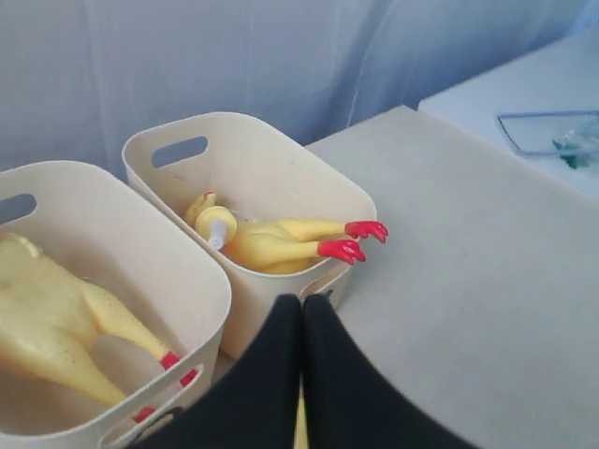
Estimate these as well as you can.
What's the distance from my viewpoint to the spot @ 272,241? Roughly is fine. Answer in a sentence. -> It's 432 mm away.
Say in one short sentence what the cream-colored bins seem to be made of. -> The bins seem to be made of smooth plastic.
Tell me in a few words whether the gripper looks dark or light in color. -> Dark, nearly black
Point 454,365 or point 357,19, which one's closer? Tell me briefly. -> Point 454,365, by the look of it.
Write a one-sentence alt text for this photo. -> Yellow rubber chickens with red feet lie in two cream bins on a gray surface, with a dark gripper in the foreground.
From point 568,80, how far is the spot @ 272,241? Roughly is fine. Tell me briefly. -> Estimated: 1158 mm.
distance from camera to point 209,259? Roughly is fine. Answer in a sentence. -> The camera is 366 mm from point 209,259.
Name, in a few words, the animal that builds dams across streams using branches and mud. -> The beaver
